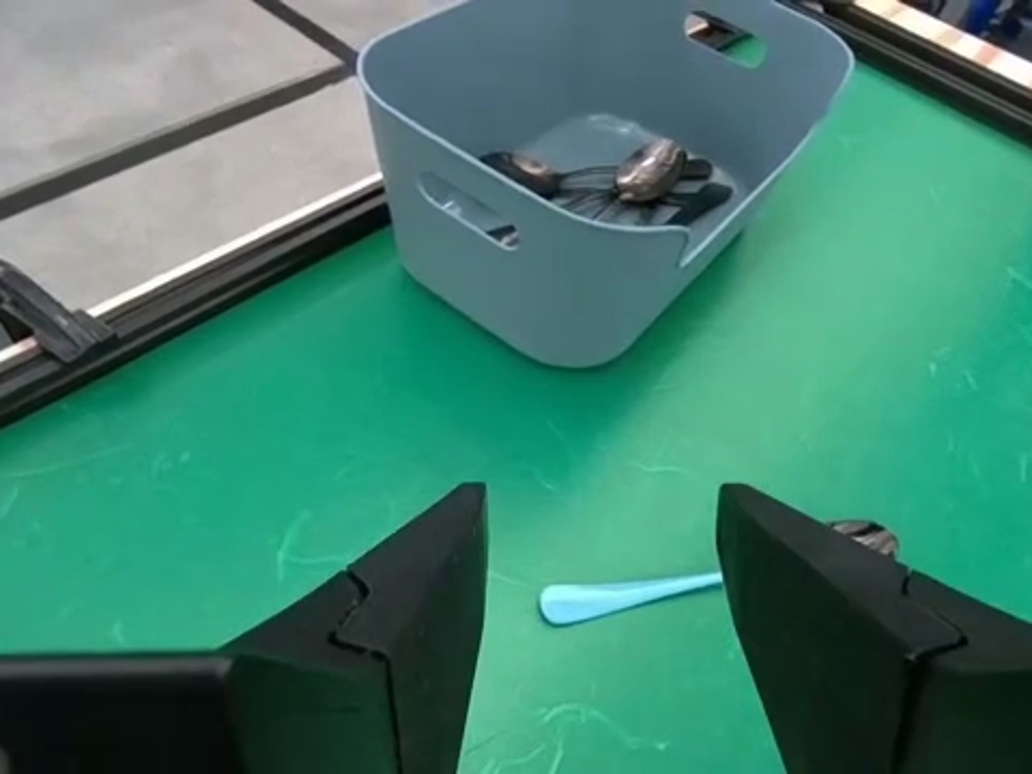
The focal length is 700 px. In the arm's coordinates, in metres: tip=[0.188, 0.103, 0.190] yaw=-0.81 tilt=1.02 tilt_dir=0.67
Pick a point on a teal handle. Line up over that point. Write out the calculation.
Teal handle: at (631, 596)
Going straight down, the gripper lands at: (489, 759)
Error right in the picture ≈ 0.059 m
Error up in the picture ≈ 0.066 m
Picture right, in the arm's axes = (cos(yaw), sin(yaw)) = (cos(-0.81), sin(-0.81)) = (0.689, -0.724)
Picture up, in the arm's axes = (-sin(yaw), cos(yaw)) = (0.724, 0.689)
Move = error right × picture right + error up × picture up = 0.059 × (0.689, -0.724) + 0.066 × (0.724, 0.689) = (0.088, 0.003) m
Goal = tip + move = (0.188, 0.103) + (0.088, 0.003) = (0.276, 0.106) m
Distance to move = √(0.088² + 0.003²) = 0.088 m
Lined up before the move (within 0.02 m)? 0.088 ≥ 0.02, so no
